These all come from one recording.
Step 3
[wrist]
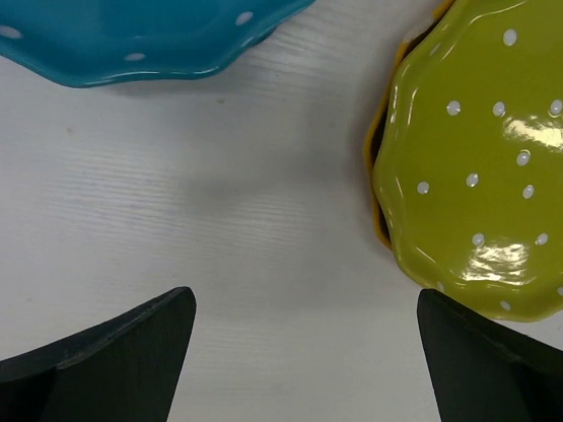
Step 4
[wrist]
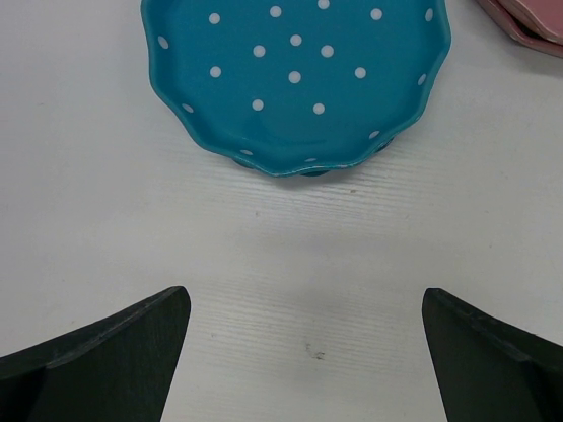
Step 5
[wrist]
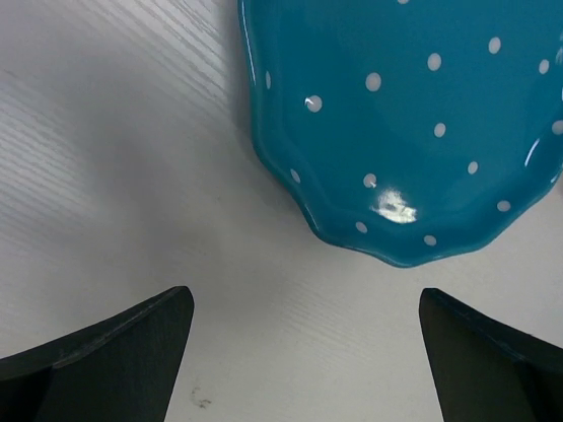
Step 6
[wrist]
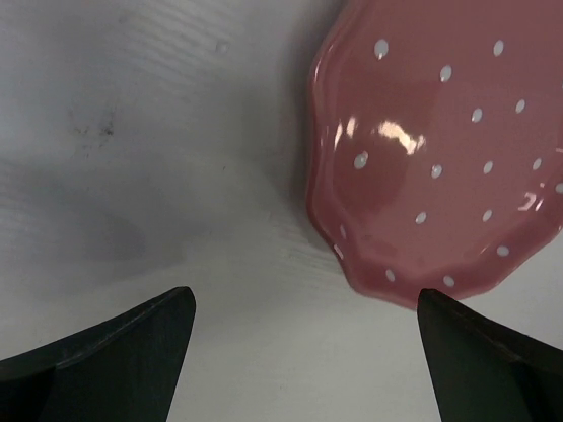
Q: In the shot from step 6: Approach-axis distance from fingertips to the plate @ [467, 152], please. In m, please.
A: 0.08 m
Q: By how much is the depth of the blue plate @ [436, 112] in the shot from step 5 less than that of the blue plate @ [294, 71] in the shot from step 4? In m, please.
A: 0.07 m
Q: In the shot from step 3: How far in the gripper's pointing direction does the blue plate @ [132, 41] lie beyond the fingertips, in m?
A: 0.08 m
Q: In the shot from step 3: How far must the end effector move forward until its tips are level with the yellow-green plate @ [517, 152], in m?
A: 0.10 m
